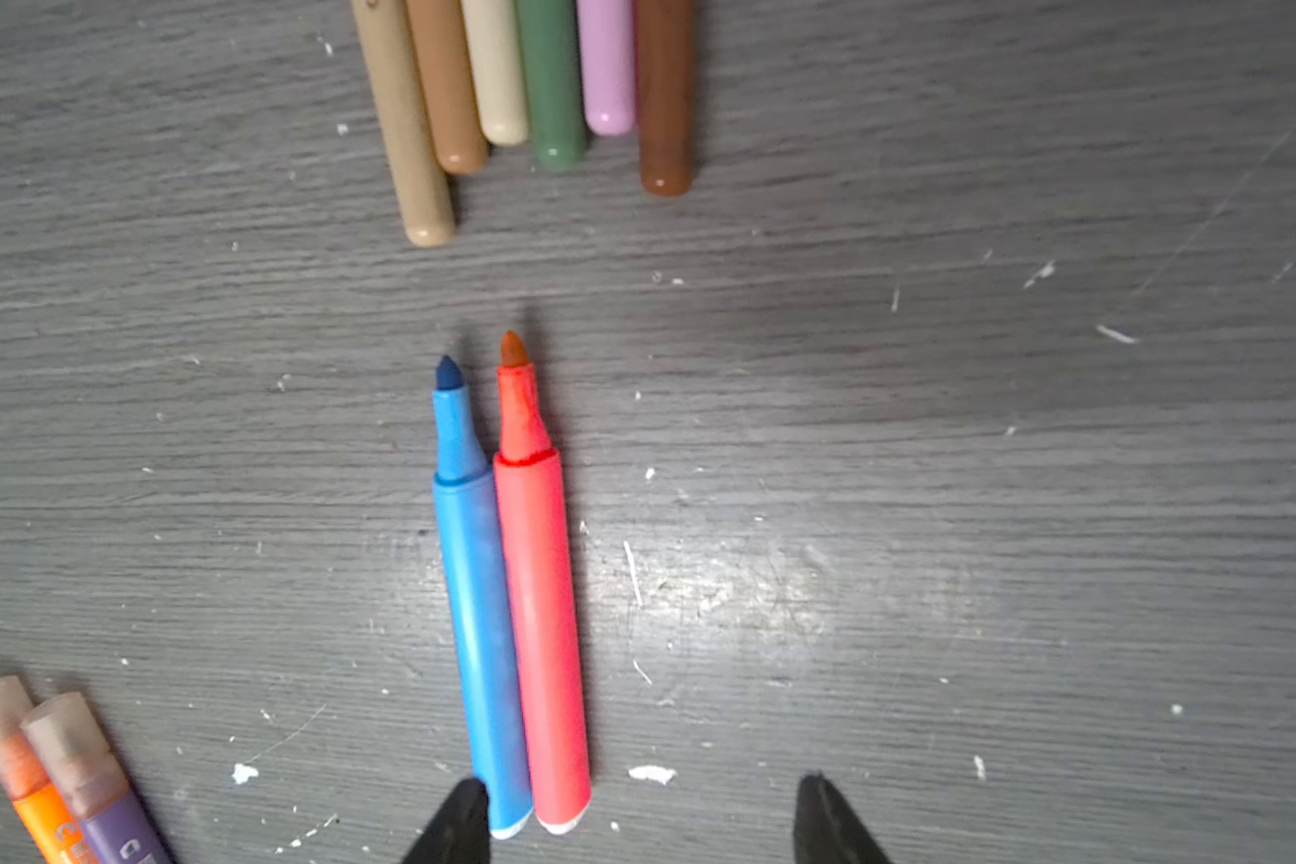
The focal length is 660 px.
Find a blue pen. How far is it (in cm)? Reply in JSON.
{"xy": [464, 471], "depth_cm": 14.8}
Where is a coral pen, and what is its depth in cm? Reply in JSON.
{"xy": [529, 480], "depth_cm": 14.3}
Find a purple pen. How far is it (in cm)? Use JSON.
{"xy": [60, 728], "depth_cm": 20.7}
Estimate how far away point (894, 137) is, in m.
0.121
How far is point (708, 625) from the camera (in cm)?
16.0
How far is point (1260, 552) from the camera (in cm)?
13.0
